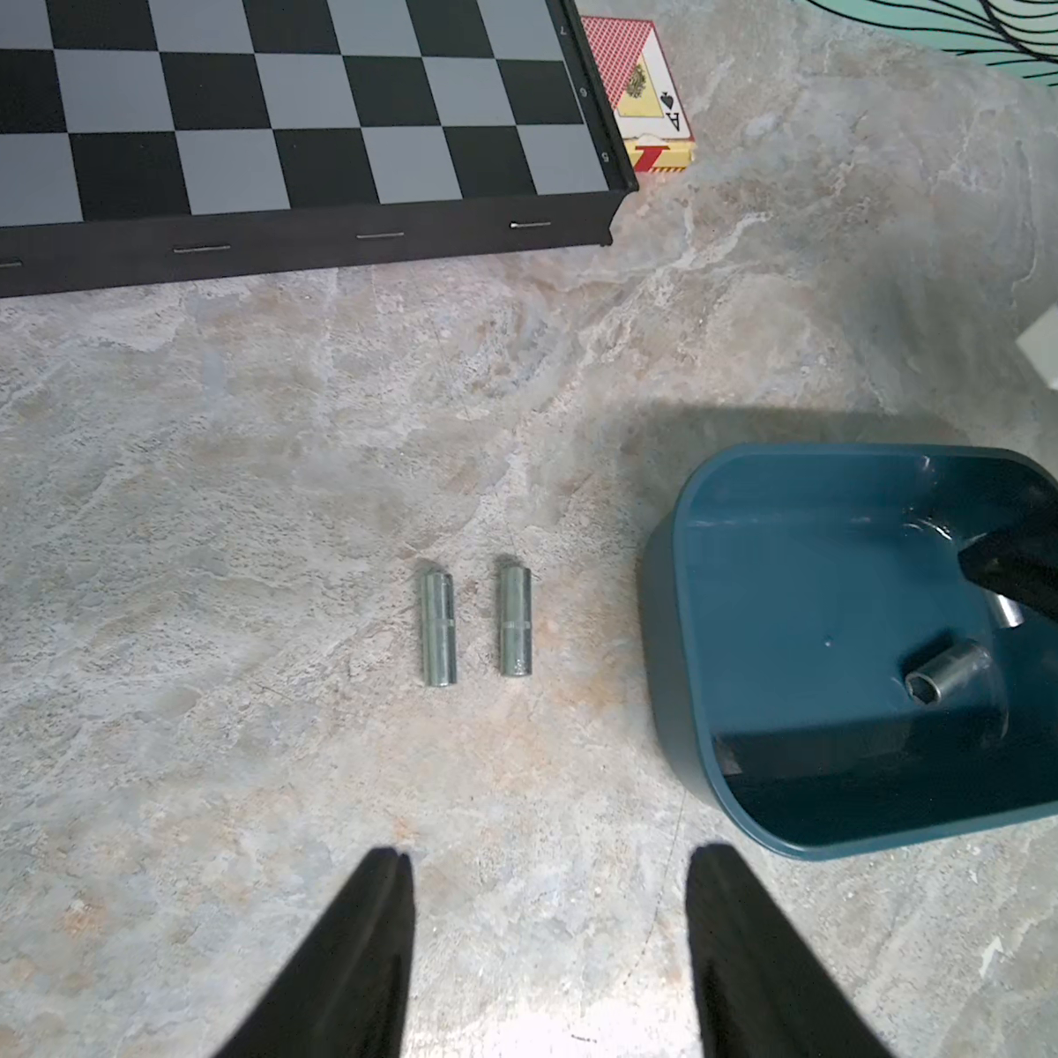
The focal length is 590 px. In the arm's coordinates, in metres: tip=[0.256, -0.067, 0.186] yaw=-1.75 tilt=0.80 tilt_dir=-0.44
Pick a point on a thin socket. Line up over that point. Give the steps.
Thin socket: pixel (511, 578)
Going straight down, the gripper lands at: (449, 783)
Gap right in the image ≈ 0.024 m
Gap up in the image ≈ 0.085 m
Image right, in the arm's axes = (cos(yaw), sin(yaw)) = (cos(-1.75), sin(-1.75)) = (-0.178, -0.984)
Image up, in the arm's axes = (-sin(yaw), cos(yaw)) = (0.984, -0.178)
Move = gap right × image right + gap up × image up = 0.024 × (-0.178, -0.984) + 0.085 × (0.984, -0.178) = (0.079, -0.039) m
Goal = tip + move = (0.256, -0.067) + (0.079, -0.039) = (0.335, -0.106) m
Length of the move = √(0.079² + (-0.039)²) = 0.088 m
Lined up to begin with (within 0.02 m)? 0.088 ≥ 0.02, so no
